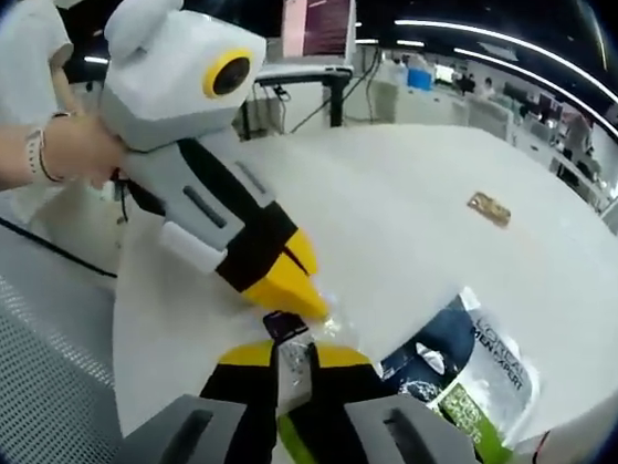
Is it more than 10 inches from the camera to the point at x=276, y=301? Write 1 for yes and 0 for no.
0
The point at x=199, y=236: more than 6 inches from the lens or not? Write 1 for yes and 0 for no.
0
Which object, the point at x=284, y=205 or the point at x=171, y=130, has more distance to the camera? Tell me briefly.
The point at x=284, y=205 is further.
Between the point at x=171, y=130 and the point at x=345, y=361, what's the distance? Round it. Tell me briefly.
That's roughly 5 inches.
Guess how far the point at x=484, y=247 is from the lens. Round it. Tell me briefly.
The depth is 7 inches.
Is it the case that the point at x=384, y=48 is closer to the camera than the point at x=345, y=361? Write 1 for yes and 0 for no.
0
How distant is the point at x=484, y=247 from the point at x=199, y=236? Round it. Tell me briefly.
They're about 10 inches apart.
